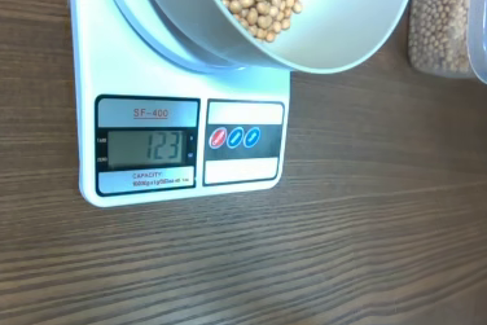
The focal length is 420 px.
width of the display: 1.9 cm
